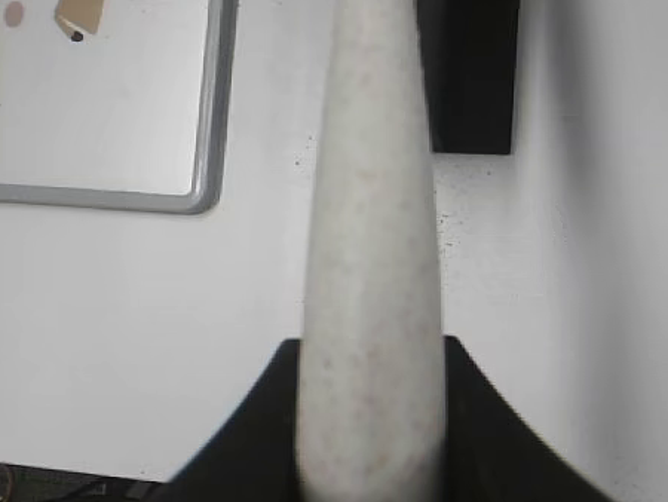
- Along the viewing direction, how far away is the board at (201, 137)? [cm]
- I'd say 34.3 cm.
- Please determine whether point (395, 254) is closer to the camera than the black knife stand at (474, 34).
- Yes.
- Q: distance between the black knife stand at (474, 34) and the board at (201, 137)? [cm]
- That's roughly 13.3 cm.
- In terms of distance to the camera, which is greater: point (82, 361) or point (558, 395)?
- point (82, 361)
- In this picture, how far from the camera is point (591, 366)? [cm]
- Roughly 30.6 cm from the viewpoint.
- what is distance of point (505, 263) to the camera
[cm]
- Roughly 31.5 cm.
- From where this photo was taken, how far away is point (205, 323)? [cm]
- It's roughly 34.5 cm from the lens.
